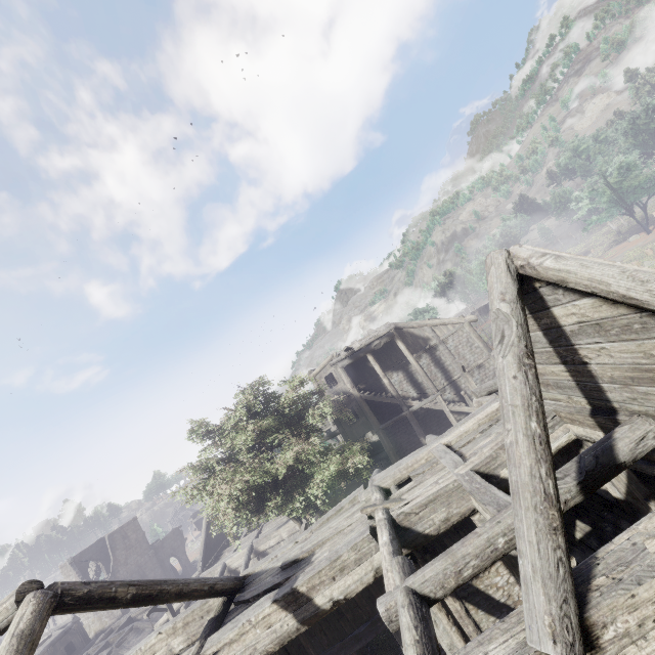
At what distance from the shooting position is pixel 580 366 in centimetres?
541

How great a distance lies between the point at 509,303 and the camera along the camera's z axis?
4586 mm

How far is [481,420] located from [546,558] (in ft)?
20.6

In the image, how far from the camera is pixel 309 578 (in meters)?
6.84

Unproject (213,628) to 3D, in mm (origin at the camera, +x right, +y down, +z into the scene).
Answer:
(-2673, 7061, 7672)

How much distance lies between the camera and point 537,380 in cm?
405

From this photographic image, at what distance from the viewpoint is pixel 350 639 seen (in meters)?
9.05

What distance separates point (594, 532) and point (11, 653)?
34.5ft

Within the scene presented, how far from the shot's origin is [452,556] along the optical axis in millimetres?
4707

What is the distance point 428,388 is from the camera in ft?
79.9

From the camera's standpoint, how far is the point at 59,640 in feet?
92.5

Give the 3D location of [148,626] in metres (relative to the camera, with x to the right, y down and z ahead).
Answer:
(-14.08, 23.61, 25.83)

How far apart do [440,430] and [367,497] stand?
55.0ft

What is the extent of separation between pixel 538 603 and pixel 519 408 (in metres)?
1.81

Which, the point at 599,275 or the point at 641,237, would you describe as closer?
the point at 599,275

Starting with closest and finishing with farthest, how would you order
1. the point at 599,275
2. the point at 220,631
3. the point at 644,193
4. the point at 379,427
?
the point at 599,275 → the point at 220,631 → the point at 379,427 → the point at 644,193

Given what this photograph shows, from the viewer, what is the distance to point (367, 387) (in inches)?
984

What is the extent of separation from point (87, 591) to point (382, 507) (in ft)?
19.0

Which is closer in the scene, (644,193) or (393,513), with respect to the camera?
(393,513)

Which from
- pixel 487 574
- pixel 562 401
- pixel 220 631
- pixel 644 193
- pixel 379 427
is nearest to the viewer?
pixel 562 401

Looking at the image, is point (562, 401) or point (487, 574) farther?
point (487, 574)

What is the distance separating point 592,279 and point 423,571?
4572mm

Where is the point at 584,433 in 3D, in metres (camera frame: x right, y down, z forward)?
(4.93, 2.03, 6.27)
